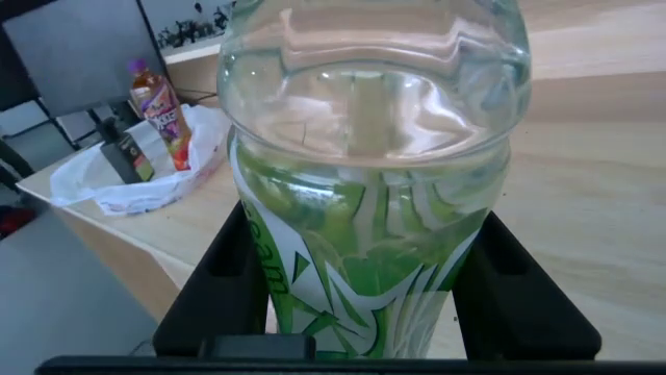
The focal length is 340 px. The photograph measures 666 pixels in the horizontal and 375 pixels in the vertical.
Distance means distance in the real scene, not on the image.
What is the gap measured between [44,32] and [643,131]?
128.7 cm

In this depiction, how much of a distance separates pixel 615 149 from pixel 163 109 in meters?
0.622

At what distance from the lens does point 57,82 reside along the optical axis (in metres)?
0.968

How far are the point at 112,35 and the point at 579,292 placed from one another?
1048 mm

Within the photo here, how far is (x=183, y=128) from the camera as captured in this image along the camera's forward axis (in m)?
0.603

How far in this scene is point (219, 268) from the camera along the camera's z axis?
85mm

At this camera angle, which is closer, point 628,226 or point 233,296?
point 233,296

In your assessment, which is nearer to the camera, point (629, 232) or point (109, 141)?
point (629, 232)

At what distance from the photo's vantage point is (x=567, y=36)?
17.45 inches

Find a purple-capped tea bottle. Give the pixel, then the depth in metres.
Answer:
(160, 113), 0.569 metres

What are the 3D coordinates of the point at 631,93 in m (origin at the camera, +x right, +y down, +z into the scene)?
(0.358, -0.112, 0.396)

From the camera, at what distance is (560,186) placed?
319 millimetres

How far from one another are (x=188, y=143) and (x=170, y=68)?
1.515 ft

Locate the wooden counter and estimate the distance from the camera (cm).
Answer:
(598,198), 29.3 cm

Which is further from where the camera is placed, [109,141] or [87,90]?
[87,90]

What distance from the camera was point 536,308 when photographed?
68mm

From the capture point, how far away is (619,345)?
20.4 centimetres

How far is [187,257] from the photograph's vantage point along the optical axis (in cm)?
43.1

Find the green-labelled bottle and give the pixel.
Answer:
[364, 156]

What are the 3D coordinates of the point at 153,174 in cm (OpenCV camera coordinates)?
(-36.3, -2.6, 68.9)

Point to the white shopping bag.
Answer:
(104,188)
